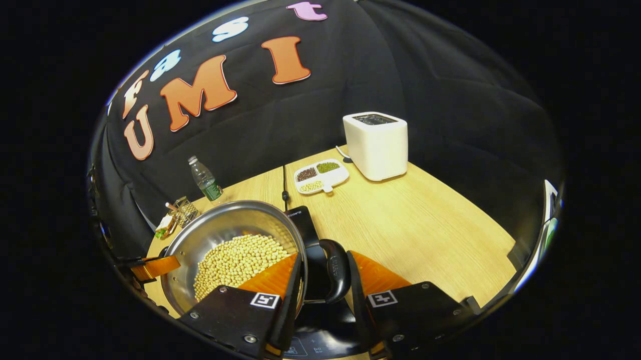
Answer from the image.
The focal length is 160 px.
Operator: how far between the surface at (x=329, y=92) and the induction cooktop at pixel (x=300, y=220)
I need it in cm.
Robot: 58.1
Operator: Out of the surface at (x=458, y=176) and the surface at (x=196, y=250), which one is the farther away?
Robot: surface at (x=458, y=176)
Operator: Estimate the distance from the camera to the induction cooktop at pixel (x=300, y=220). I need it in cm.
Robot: 27.8
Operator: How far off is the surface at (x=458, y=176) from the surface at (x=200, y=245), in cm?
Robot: 95.0
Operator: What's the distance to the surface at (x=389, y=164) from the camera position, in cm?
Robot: 33.6
